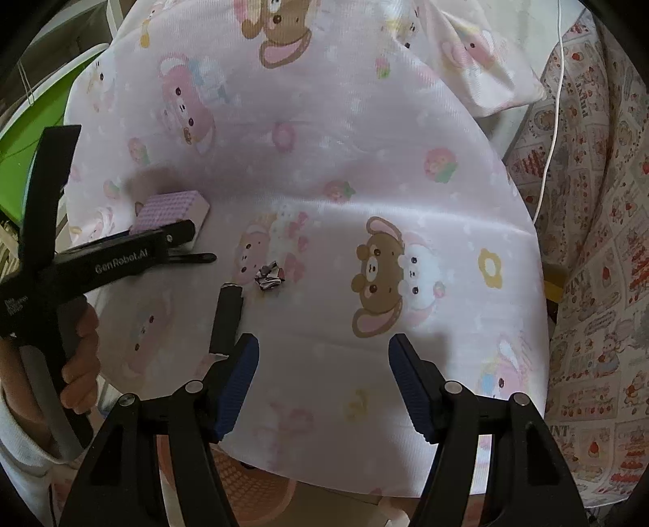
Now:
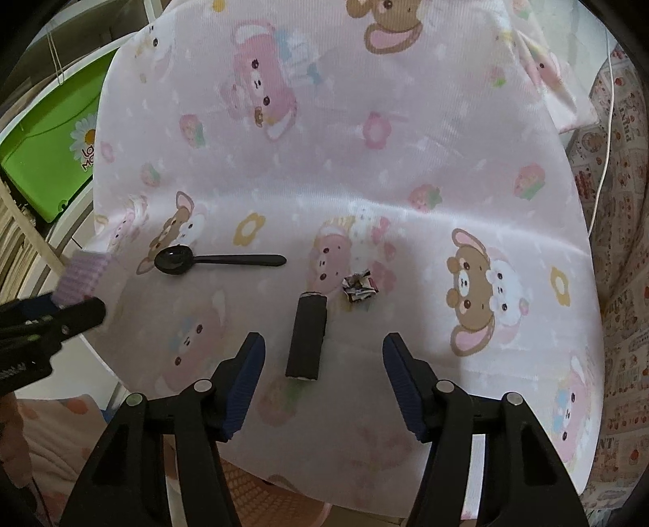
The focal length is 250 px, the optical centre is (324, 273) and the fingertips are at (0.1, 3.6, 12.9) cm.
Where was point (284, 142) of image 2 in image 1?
[211, 155]
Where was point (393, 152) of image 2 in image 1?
[301, 153]
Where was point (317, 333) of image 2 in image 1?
[234, 318]
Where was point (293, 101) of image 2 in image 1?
[212, 120]
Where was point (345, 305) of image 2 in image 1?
[259, 294]
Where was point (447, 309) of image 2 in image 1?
[351, 293]
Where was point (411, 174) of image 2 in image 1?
[319, 172]
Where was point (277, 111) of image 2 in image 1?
[201, 130]
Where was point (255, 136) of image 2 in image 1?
[188, 152]
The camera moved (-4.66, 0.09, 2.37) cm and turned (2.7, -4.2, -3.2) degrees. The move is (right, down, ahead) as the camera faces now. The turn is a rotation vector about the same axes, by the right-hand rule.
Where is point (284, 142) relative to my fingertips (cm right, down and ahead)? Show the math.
In image 1: (211, 155)
Lens distortion: too large to triangulate
Depth by eye ≈ 16.4 cm
Right of the camera ≈ -2.9 cm
Down from the camera ≈ -9.6 cm
From the fingertips = (right, down, depth) − fingertips = (-2.9, -9.6, 16.4) − (0.1, 3.6, 12.9) = (-3.0, -13.2, 3.5) cm
Between the fingers? no
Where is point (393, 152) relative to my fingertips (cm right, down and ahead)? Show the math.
In image 1: (301, 153)
Lens distortion: too large to triangulate
Depth by eye ≈ 15.0 cm
Right of the camera ≈ 4.7 cm
Down from the camera ≈ -8.2 cm
From the fingertips = (right, down, depth) − fingertips = (4.7, -8.2, 15.0) − (0.1, 3.6, 12.9) = (4.6, -11.8, 2.1) cm
Between the fingers? no
